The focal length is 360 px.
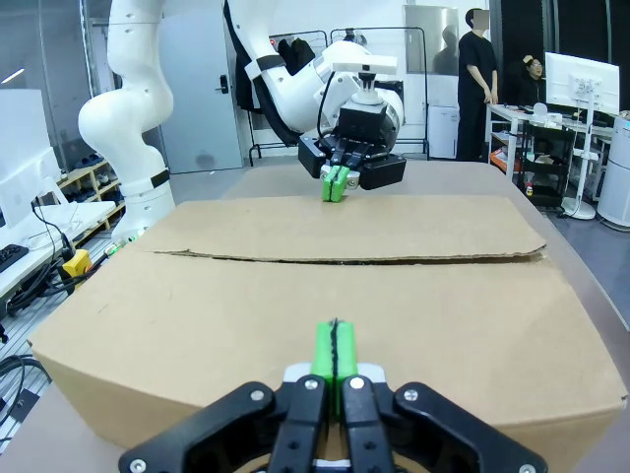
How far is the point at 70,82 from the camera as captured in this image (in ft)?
8.241

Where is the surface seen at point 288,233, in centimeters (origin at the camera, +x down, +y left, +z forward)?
(-1.0, 2.2, 28.7)

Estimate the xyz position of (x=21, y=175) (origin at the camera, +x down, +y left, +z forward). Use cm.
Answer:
(-18.6, 78.9, 69.0)

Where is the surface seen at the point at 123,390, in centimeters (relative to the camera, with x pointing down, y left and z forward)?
(7.6, 10.0, 15.4)

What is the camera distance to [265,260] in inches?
9.79

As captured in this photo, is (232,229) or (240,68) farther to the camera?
(240,68)

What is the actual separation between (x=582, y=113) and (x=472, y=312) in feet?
10.799

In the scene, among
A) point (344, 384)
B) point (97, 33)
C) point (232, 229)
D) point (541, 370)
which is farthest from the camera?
point (97, 33)

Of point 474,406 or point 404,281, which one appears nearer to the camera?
point 474,406

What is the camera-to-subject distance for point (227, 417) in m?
0.095

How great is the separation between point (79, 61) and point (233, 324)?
148.17 inches

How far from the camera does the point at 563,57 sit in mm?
1876

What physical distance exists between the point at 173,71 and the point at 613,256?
4.483m

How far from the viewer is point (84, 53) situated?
8.481ft

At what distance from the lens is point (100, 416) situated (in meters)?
0.188

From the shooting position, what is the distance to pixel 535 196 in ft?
7.529

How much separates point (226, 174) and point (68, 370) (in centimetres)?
377.6

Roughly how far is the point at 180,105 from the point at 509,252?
4.114 metres

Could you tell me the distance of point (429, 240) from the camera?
0.254 m

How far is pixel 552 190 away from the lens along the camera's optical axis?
235.5 centimetres

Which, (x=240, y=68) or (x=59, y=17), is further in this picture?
(x=240, y=68)

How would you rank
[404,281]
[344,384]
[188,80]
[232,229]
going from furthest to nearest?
[188,80]
[232,229]
[404,281]
[344,384]

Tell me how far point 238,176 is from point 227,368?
3651mm
